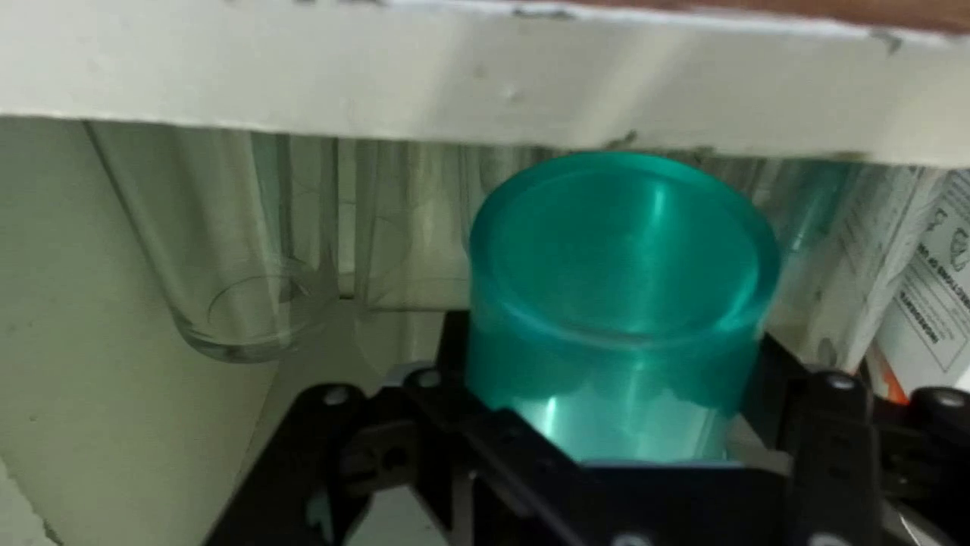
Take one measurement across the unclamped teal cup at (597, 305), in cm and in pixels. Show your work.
Physical span ≈ 6.8 cm
Endpoints: (471, 303), (766, 310)
Span in the image = sqrt((766 - 471)^2 + (310 - 303)^2) = 295 px
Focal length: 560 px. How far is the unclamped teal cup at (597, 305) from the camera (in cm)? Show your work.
Depth = focal length * physical span / span in the image = 560 * 6.8 / 295 = 12.9 cm
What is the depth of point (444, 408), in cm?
10.9
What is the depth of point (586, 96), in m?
0.087
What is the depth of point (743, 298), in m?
0.129
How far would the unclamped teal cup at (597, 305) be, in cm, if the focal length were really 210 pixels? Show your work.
Depth = focal length * physical span / span in the image = 210 * 6.8 / 295 = 4.8 cm
